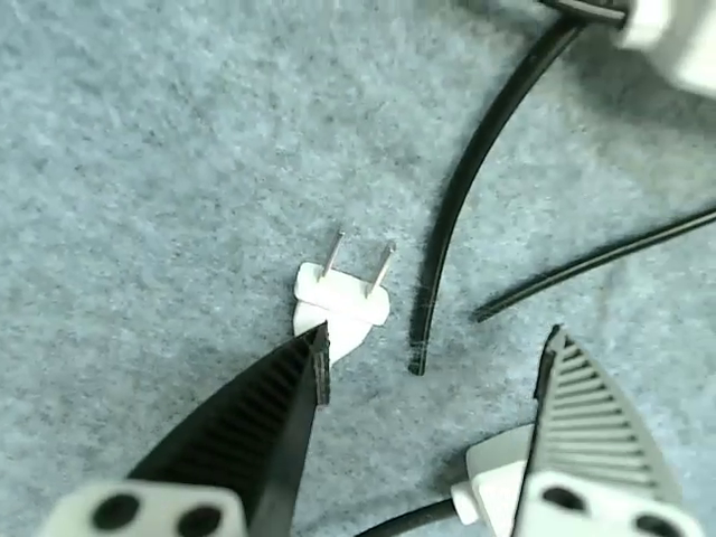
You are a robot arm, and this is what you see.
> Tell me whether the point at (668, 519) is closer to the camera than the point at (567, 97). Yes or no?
Yes.
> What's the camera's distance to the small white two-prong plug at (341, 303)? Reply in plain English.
Maybe 130 mm.
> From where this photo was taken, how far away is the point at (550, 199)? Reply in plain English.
It's 122 mm away.
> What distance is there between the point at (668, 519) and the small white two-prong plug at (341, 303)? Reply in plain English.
Best guess: 80 mm.
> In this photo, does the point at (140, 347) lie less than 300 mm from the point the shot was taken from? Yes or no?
Yes.
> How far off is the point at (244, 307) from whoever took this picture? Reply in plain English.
136 mm.
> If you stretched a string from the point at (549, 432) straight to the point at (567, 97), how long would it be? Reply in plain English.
About 71 mm, straight-line.
